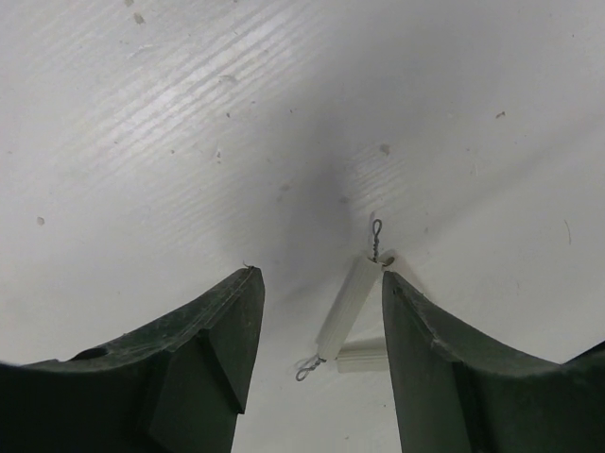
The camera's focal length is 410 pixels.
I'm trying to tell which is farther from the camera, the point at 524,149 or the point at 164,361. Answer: The point at 524,149.
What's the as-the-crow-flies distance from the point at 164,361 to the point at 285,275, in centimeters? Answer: 12.7 cm.
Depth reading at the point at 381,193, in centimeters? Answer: 18.6 cm.
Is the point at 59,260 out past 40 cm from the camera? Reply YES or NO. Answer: NO.
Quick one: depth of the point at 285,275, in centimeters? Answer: 19.6 cm.
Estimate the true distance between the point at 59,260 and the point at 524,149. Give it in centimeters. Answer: 21.8 cm.
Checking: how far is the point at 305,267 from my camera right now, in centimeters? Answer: 19.6 cm.
